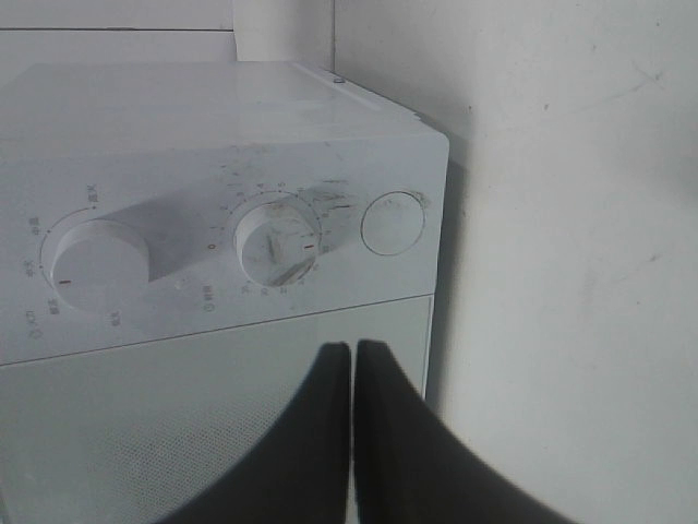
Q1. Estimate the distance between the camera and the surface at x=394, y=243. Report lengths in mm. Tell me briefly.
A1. Looks like 285 millimetres.

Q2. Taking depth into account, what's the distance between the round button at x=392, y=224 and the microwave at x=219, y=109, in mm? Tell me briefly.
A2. Straight line: 118 millimetres.

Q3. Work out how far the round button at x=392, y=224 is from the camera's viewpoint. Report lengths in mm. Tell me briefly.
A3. The camera is 280 millimetres from the round button at x=392, y=224.

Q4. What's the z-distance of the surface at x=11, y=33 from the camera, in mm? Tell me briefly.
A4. Its depth is about 884 millimetres.

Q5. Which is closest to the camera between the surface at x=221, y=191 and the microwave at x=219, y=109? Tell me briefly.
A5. That's the surface at x=221, y=191.

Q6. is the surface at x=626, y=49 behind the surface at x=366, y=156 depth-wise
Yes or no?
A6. No

